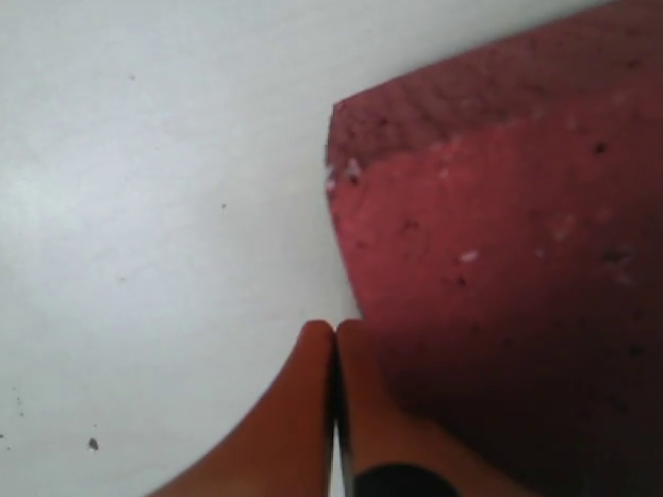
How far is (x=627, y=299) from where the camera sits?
0.231 feet

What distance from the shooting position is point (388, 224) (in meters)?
0.070

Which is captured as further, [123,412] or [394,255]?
[123,412]

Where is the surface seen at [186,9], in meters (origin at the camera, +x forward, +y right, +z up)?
(0.120, -0.034, 0.056)

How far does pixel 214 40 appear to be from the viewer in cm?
12.2

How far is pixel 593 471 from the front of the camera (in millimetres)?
83

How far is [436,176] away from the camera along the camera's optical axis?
0.221 ft

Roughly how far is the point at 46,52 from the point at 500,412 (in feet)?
0.416

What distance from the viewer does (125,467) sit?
0.545ft

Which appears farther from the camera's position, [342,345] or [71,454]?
[71,454]

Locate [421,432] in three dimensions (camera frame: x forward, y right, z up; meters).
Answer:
(0.075, 0.013, -0.026)

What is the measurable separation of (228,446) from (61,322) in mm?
101

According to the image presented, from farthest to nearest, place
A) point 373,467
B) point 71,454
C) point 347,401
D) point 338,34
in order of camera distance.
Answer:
point 71,454, point 338,34, point 347,401, point 373,467

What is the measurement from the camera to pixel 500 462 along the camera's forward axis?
8.4cm

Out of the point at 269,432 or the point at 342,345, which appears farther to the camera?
the point at 342,345

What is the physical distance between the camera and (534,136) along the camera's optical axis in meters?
0.064

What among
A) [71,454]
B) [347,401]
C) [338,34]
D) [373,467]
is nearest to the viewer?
[373,467]

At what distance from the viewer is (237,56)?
12.2 cm

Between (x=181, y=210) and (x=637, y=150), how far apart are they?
0.346 feet

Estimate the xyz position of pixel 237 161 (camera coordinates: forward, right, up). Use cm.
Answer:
(13.1, -2.4, 2.2)

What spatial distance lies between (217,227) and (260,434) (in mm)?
73
